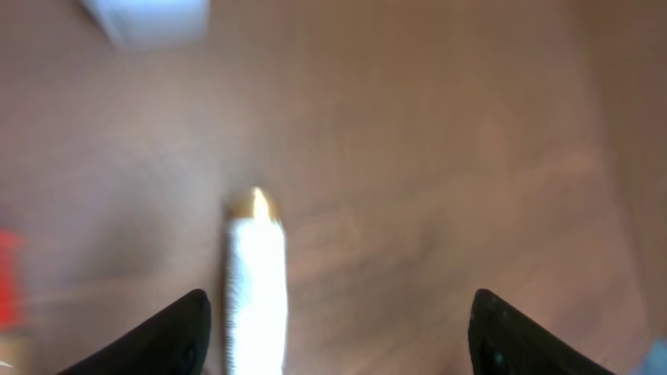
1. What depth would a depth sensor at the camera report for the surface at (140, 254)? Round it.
Roughly 29 cm
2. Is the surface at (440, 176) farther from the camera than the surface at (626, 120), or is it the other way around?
The surface at (626, 120)
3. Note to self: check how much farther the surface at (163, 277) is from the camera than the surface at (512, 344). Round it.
Roughly 23 cm
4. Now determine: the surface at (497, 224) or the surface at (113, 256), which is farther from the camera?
The surface at (497, 224)
